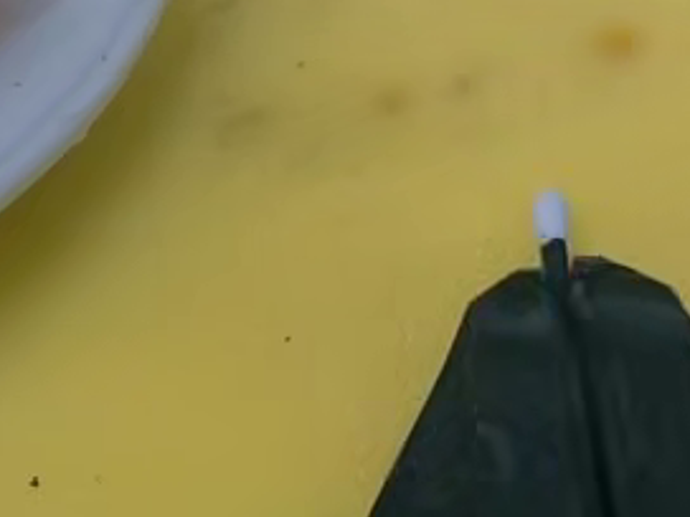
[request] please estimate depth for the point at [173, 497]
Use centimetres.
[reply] Its depth is about 9.6 centimetres.
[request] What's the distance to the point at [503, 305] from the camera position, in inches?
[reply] About 3.5 inches.
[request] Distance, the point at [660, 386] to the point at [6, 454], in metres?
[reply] Best guess: 0.064 metres.
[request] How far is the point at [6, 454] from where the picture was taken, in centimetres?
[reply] That's 10.2 centimetres.
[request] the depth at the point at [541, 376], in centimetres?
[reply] The point at [541, 376] sits about 7.2 centimetres away.
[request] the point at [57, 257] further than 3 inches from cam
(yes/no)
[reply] yes
